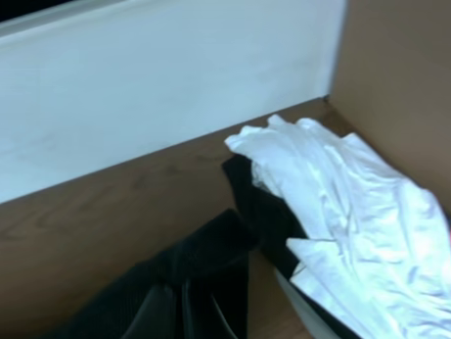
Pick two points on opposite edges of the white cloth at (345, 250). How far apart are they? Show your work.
Actual size ≈ 28.9 cm
Edge pixels: (294, 275), (440, 205)
Size in the image = √((440 − 294)² + (275 − 205)²) = 162 px
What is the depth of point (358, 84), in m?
0.72
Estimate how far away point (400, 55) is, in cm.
59.1
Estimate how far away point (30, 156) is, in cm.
73.2
